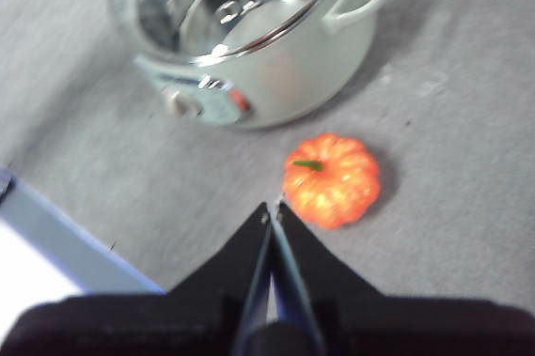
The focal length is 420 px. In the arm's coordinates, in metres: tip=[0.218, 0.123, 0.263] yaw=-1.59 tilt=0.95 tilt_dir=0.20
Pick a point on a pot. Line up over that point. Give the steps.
Pot: at (244, 6)
Going straight down, the gripper lands at: (360, 322)
Gap right in the image ≈ -0.103 m
Gap up in the image ≈ 0.358 m
Image right, in the arm's axes = (cos(yaw), sin(yaw)) = (cos(-1.59), sin(-1.59)) = (-0.019, -1.000)
Image up, in the arm's axes = (-sin(yaw), cos(yaw)) = (1.000, -0.019)
Move = gap right * image right + gap up * image up = -0.103 * (-0.019, -1.000) + 0.358 * (1.000, -0.019) = (0.360, 0.096) m
New position = tip + move = (0.218, 0.123) + (0.360, 0.096) = (0.578, 0.219) m
Length of the move = sqrt(0.360^2 + 0.096^2) = 0.373 m
Lined up before moving (within 0.02 m)? 0.373 >= 0.02, so no
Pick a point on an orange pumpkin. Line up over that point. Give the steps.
Orange pumpkin: at (331, 178)
Going straight down, the gripper lands at: (360, 322)
Gap right in the image ≈ -0.008 m
Gap up in the image ≈ 0.103 m
Image right, in the arm's axes = (cos(yaw), sin(yaw)) = (cos(-1.59), sin(-1.59)) = (-0.019, -1.000)
Image up, in the arm's axes = (-sin(yaw), cos(yaw)) = (1.000, -0.019)
Move = gap right * image right + gap up * image up = -0.008 * (-0.019, -1.000) + 0.103 * (1.000, -0.019) = (0.103, 0.006) m
New position = tip + move = (0.218, 0.123) + (0.103, 0.006) = (0.321, 0.129) m
Length of the move = sqrt(0.103^2 + 0.006^2) = 0.103 m
Lined up before moving (within 0.02 m)? 0.103 >= 0.02, so no
